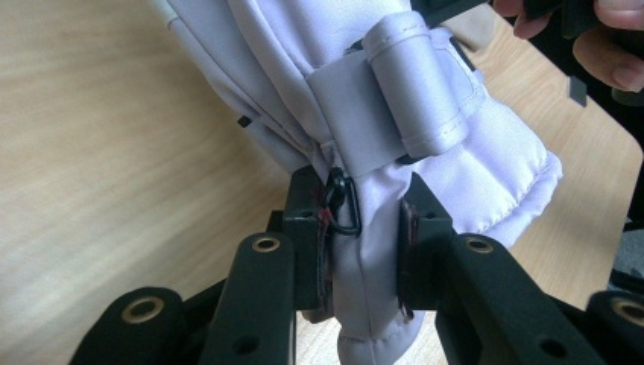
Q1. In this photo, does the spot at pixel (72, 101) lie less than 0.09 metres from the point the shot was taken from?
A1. Nope

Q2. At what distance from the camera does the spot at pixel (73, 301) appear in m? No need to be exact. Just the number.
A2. 0.13

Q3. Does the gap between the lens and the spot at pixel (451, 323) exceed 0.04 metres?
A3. Yep

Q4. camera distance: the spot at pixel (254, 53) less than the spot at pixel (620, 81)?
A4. Yep

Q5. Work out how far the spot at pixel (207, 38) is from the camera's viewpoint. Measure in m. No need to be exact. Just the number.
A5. 0.09

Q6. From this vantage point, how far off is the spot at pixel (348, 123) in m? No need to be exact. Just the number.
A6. 0.08

